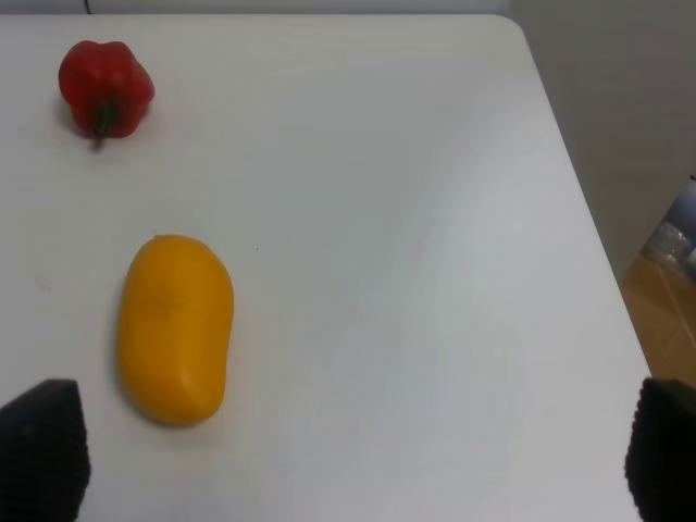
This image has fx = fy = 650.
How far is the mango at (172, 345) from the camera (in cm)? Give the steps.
True size ≈ 11.4 cm
Endpoints: (163, 422), (185, 236)
Size in the image = √((185 − 163)² + (422 − 236)²) = 187 px
Depth = focal length × true size / size in the image = 650 × 11.4 / 187 = 39.6 cm
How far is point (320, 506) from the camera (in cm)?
35.8
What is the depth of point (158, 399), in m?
0.357
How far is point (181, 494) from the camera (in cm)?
36.0
